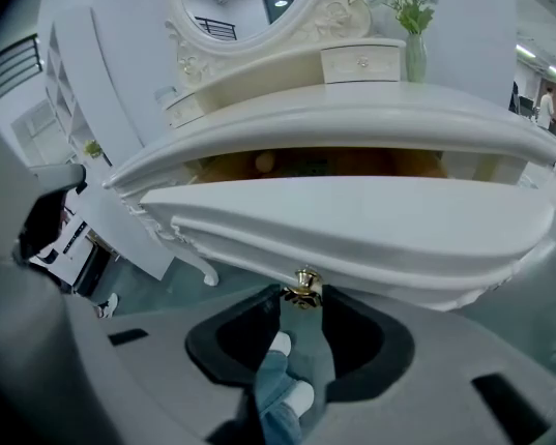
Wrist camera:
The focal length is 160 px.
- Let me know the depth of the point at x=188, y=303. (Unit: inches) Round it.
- Roughly 34in
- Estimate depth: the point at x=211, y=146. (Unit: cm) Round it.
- Roughly 15cm
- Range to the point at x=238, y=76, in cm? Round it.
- Roughly 32cm
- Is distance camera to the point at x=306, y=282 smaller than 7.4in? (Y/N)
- Y
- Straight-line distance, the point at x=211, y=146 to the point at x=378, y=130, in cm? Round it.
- Roughly 15cm
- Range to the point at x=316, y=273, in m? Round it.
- Roughly 0.10m
